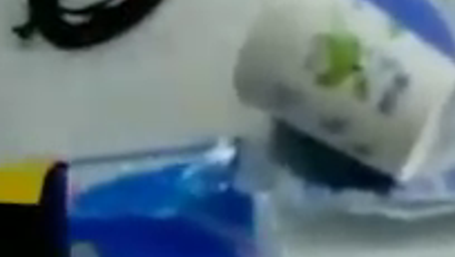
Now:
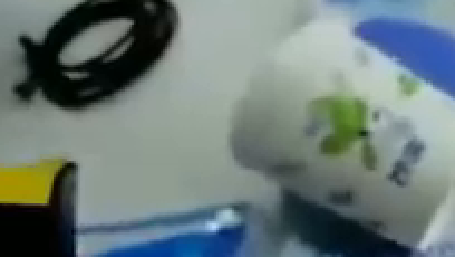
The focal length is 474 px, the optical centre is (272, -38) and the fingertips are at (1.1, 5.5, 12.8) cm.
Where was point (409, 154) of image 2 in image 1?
[394, 87]
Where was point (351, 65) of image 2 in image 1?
[345, 9]
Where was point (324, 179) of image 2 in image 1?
[317, 109]
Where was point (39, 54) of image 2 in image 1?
out of view
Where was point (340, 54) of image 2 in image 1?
[335, 0]
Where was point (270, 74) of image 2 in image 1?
[272, 14]
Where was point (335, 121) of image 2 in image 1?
[332, 56]
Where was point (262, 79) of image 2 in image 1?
[264, 17]
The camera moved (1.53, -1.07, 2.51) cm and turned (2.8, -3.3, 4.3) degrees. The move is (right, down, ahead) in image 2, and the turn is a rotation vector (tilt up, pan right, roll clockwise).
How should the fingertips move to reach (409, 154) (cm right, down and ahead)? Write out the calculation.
Same point in image 1: (394, 87)
Lens distortion: too large to triangulate
Depth by eye ≈ 13.5 cm
Right of the camera ≈ 4.3 cm
Down from the camera ≈ 6.0 cm
Offset = (right, down, depth) - fingertips = (4.3, 6.0, 13.5) - (1.1, 5.5, 12.8) = (3.2, 0.5, 0.7) cm
Would the fingertips close on that exact spot? maybe
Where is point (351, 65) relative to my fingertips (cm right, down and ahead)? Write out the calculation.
Same point in image 1: (345, 9)
Lens distortion: small
Without the rotation = (345, 9) rotated by (-2.8, 3.3, -4.3) degrees = (378, 26)
Parallax in y = 26 - 65 = -39 px
Pixels from centre = 26 - (-38) = 64 px
Depth = (focal length · move down - pixels from centre · move ahead) / parallax = (474 · (-1.07) - 64 · 2.51) / (-39) = (-507.18 - 160.64) / (-39) = -667.82 / (-39) = 17.1 cm
Right of the camera = (x - centre x) · depth / focal length = (351 - 272) · 17.1 / 474 = 2.9 cm
Down from the camera = (y - centre y) · depth / focal length = (65 - (-38)) · 17.1 / 474 = 3.7 cm
Offset = (right, down, depth) - fingertips = (2.9, 3.7, 17.1) - (1.1, 5.5, 12.8) = (1.8, -1.8, 4.3) cm
Would the fingertips close on that exact spot? no
